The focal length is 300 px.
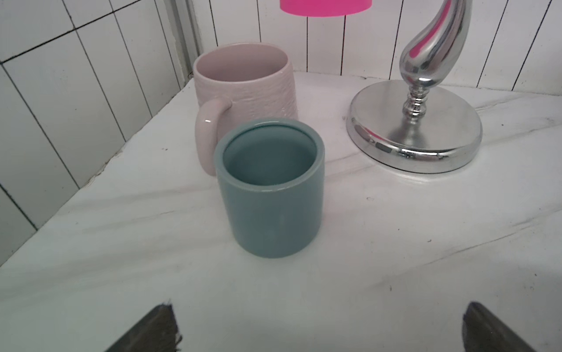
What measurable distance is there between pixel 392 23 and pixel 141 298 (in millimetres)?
407

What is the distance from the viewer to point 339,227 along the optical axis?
0.761 ft

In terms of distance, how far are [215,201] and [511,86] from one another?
434mm

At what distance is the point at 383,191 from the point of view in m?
0.256

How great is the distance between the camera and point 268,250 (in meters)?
0.206

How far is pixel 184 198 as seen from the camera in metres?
0.261

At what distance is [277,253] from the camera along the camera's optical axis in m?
0.209

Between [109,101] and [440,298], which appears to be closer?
[440,298]

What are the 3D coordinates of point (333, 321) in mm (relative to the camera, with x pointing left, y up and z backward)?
(-34, -82, -186)

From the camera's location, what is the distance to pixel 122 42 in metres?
0.392

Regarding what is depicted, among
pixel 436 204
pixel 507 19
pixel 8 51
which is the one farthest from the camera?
pixel 507 19

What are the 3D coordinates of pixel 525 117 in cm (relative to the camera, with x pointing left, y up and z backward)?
(-29.2, 6.5, -32.3)

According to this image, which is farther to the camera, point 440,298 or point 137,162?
point 137,162

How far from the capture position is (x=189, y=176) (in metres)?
0.280

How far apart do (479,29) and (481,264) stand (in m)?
0.313

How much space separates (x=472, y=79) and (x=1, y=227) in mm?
566

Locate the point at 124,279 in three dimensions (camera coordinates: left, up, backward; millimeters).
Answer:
(101, -63, -212)

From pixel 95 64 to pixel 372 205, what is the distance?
348mm

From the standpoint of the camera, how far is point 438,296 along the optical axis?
0.192m

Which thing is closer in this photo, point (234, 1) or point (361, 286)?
point (361, 286)

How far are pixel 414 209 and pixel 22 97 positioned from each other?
36.3cm

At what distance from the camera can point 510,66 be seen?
37.7 cm

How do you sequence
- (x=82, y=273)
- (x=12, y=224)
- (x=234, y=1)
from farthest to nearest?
(x=234, y=1)
(x=12, y=224)
(x=82, y=273)
